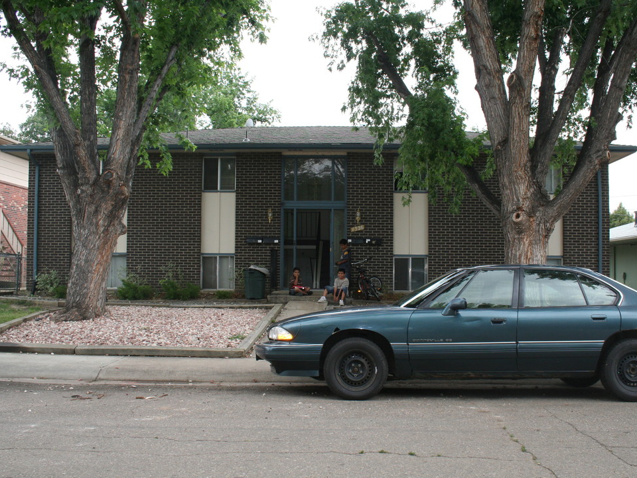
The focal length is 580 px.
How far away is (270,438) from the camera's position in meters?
5.09

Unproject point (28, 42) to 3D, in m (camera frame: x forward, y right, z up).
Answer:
(10.78, -5.35, 3.62)

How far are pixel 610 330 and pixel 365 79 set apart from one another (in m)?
7.50

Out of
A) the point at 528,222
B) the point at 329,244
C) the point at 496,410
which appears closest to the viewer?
the point at 496,410

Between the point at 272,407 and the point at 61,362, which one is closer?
the point at 272,407

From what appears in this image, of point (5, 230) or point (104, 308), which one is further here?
point (5, 230)

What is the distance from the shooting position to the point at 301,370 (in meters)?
6.67

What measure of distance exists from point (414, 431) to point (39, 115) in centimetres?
1053

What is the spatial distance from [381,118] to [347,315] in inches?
276

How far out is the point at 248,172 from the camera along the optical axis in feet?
54.2

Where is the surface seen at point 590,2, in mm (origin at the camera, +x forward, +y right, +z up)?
(10314, 4904, 4257)

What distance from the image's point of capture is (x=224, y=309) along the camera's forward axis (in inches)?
541

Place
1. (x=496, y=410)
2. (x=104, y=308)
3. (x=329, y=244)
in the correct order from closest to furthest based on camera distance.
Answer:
1. (x=496, y=410)
2. (x=104, y=308)
3. (x=329, y=244)

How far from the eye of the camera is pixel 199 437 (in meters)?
5.14

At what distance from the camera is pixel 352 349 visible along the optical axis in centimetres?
656

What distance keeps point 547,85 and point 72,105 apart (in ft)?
32.0

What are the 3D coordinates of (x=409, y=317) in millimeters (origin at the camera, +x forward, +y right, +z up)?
(6586, 1037, -892)

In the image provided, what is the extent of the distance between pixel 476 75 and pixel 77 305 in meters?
8.36

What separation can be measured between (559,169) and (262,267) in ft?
26.6

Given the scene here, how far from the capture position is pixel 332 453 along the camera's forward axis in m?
4.65

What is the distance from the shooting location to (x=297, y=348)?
6.61m

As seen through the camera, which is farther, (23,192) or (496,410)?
(23,192)

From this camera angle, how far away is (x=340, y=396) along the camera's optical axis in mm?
6597
